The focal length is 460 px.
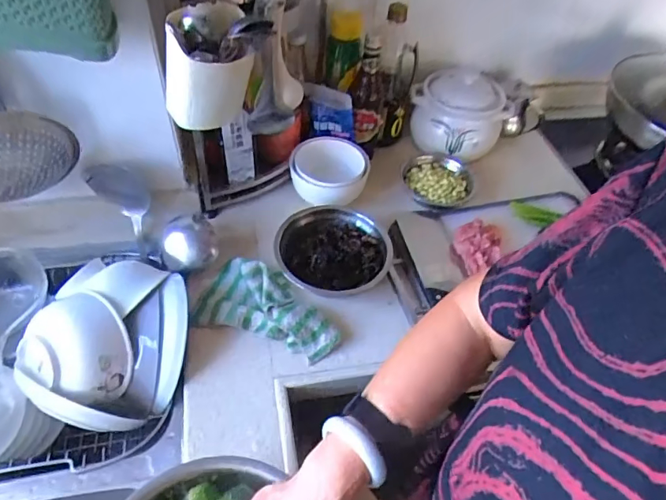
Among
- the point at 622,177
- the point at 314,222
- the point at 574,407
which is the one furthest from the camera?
the point at 314,222

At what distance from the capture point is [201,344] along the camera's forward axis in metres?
0.633

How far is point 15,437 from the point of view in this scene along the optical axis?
58.5cm

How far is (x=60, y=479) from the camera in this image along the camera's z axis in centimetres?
54.7

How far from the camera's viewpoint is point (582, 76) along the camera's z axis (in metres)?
1.045

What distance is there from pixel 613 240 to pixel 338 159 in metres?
0.608

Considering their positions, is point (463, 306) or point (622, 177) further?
point (463, 306)

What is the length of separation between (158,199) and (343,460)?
520mm

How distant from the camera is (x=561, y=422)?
248mm

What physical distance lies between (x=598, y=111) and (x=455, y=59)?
36.1 cm

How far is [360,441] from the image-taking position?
0.403 metres

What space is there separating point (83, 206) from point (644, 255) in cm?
72.8

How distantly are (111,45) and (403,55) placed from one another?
51.6 centimetres

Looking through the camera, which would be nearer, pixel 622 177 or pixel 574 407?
pixel 574 407

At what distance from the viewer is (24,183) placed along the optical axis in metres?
0.614

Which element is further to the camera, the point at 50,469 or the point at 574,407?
the point at 50,469

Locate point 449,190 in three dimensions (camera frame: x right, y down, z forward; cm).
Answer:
(20.9, -10.7, 83.1)

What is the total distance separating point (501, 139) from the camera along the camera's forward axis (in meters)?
0.993

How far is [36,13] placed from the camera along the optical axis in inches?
17.96

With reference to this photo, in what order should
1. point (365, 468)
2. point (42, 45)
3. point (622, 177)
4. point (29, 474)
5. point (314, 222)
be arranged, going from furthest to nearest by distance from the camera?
point (314, 222) → point (29, 474) → point (42, 45) → point (365, 468) → point (622, 177)

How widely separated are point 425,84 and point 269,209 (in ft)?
1.343

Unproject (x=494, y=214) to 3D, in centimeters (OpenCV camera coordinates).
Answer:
(27.5, -6.0, 79.0)

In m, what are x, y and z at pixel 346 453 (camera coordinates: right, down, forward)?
(0.012, 0.176, 0.403)
